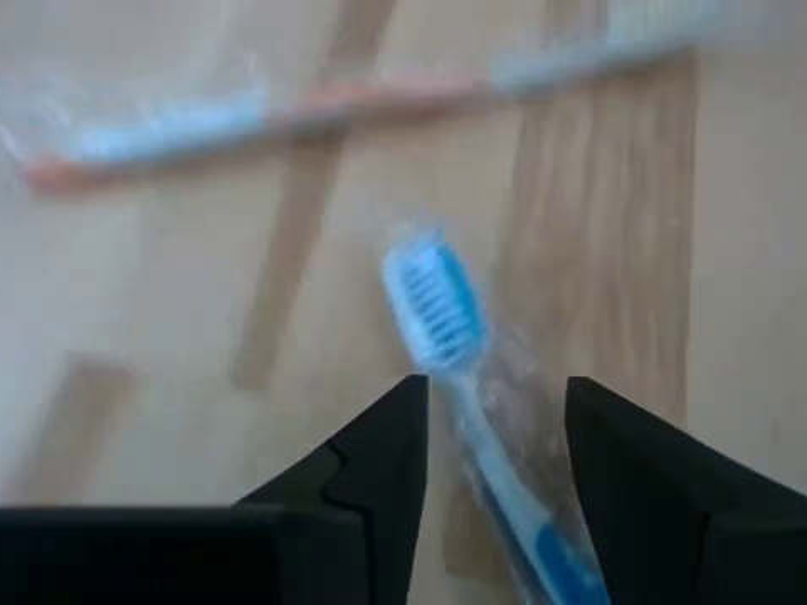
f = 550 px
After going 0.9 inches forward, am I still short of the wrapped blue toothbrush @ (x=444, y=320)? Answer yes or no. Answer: No
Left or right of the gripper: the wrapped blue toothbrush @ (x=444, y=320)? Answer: It's left for the wrapped blue toothbrush @ (x=444, y=320).
